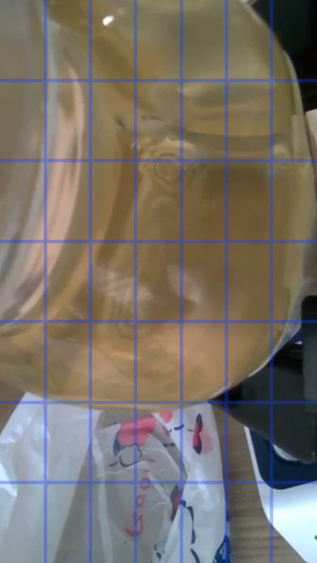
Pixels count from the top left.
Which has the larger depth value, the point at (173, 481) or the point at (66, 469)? the point at (66, 469)
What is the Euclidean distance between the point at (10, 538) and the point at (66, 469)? 6.7cm
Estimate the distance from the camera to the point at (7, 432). 33.6cm
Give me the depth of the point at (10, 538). 29.2cm
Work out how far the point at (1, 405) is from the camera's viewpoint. 63.6cm
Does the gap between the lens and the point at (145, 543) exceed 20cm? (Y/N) Y
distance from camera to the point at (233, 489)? 25.3cm
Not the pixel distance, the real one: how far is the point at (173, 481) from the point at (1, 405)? 46.4cm
